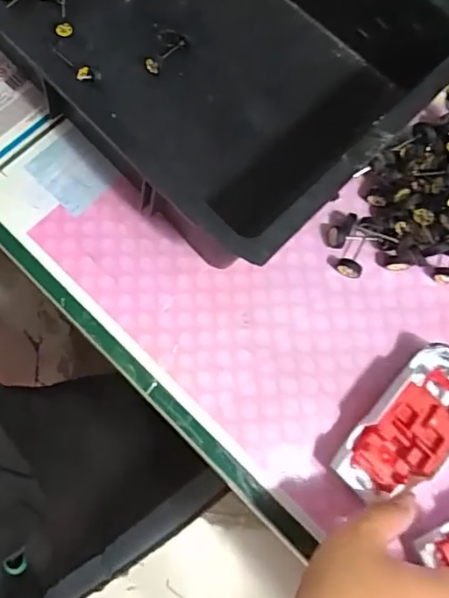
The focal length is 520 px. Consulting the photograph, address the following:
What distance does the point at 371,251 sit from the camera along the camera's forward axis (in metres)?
0.48

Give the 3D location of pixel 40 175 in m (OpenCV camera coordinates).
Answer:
(-0.165, -0.110, 0.430)

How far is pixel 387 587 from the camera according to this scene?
0.34 m

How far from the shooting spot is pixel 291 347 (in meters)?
0.45

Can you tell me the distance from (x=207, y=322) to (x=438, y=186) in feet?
0.76

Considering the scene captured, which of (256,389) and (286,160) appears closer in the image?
(256,389)

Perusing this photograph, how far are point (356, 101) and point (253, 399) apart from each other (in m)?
0.30

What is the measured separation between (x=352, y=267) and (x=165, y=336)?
16.8 centimetres

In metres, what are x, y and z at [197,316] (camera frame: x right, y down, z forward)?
(-0.025, 0.012, 0.436)

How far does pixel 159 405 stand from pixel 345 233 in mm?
214

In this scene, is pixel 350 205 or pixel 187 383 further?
pixel 350 205

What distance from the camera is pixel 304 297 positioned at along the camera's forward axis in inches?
17.93

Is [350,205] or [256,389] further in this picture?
[350,205]

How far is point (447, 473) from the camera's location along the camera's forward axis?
44.7cm

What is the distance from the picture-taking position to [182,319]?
0.43 metres

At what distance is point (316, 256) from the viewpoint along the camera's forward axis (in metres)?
0.47

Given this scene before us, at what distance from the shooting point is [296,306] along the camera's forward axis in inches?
17.82

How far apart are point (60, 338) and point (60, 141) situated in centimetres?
71.8

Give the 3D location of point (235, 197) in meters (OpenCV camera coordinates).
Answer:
(0.008, -0.097, 0.483)

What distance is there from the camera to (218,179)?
48.2cm

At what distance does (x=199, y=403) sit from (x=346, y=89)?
1.086ft
